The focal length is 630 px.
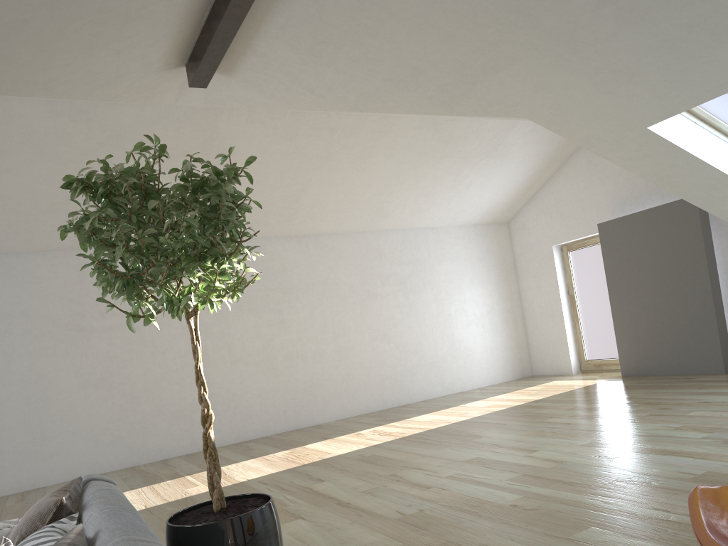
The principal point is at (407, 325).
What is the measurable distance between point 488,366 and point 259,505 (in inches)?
334

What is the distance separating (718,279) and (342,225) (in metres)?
5.17

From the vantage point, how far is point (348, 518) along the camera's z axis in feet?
13.4

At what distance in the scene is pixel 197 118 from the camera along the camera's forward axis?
647 cm

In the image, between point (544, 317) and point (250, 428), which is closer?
point (250, 428)

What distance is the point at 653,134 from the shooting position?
5.29 m

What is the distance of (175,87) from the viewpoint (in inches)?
226

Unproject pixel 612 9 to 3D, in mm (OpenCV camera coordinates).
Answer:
(1294, -1995, 3986)

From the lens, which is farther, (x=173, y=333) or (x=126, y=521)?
(x=173, y=333)

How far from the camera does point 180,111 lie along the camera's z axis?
6305 mm

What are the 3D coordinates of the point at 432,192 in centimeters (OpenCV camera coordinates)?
(37, -199, 942)

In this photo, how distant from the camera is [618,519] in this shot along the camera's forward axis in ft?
10.7

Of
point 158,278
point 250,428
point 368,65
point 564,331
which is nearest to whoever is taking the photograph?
point 158,278

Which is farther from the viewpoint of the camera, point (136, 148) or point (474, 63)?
point (474, 63)

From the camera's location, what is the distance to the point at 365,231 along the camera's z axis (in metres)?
9.82

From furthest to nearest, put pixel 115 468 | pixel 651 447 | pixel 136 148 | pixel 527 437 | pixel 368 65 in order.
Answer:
1. pixel 115 468
2. pixel 527 437
3. pixel 368 65
4. pixel 651 447
5. pixel 136 148

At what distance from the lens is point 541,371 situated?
36.3 ft

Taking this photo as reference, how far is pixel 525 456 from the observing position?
5045 mm

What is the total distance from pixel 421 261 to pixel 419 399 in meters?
2.23

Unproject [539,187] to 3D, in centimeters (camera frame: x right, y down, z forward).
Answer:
(219, -228, 1045)

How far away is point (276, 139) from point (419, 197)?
2819mm

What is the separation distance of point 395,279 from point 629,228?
3558mm

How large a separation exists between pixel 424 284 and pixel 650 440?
5.83 metres
